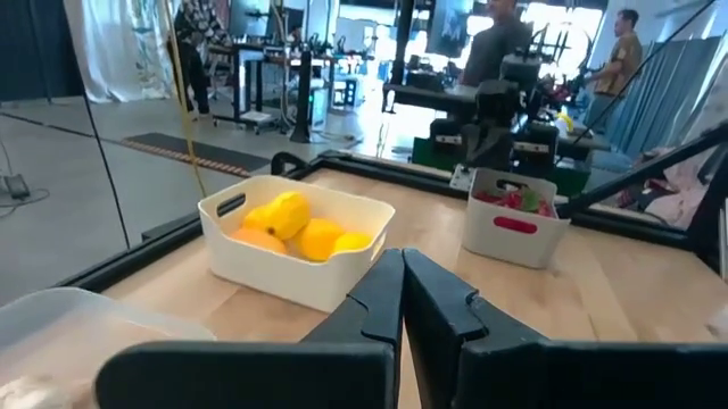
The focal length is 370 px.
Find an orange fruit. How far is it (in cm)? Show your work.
Location: (248, 236)
Opposite edges: (236, 231), (285, 247)
Apparent size = √((285 - 236)² + (247 - 231)²) = 52 px
True size ≈ 5.7 cm
Depth = focal length × true size / apparent size = 370 × 5.7 / 52 = 40.6 cm
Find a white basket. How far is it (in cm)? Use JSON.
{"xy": [314, 284], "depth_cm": 36.5}
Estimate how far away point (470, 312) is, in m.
0.067
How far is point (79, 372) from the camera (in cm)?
25.4
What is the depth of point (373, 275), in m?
0.087
